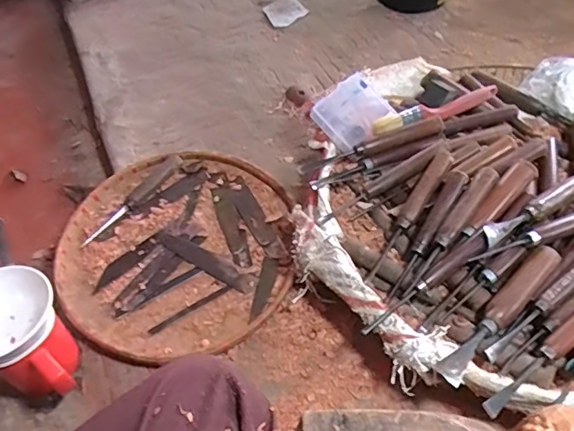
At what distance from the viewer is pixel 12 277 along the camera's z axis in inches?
19.33

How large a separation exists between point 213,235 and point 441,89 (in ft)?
1.134

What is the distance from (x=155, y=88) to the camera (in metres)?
0.838

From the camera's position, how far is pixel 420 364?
450 mm

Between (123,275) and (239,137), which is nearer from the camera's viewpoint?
(123,275)

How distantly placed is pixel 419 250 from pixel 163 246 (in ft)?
1.044

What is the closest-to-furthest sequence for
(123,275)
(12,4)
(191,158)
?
(123,275), (191,158), (12,4)

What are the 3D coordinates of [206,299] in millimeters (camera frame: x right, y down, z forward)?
(-94, 99, 583)

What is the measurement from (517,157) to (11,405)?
0.615 metres

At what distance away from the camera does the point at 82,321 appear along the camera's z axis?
1.840 ft

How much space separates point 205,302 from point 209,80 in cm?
41.4

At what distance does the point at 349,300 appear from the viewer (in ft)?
1.637

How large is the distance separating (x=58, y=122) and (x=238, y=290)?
53.7 centimetres

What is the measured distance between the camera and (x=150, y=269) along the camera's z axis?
24.16 inches

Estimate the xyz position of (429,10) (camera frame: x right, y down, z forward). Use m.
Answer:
(0.255, -0.367, 0.895)

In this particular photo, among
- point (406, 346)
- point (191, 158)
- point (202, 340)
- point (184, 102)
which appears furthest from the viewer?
point (184, 102)

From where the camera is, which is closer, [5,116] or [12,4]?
[5,116]

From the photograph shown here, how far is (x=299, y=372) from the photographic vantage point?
51.9cm

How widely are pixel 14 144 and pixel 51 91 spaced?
6.86 inches

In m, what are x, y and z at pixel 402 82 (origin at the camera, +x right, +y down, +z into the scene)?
(0.155, -0.178, 0.668)

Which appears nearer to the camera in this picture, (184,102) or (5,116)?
(184,102)

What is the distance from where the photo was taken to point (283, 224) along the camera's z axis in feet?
2.084

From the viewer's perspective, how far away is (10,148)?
872 millimetres
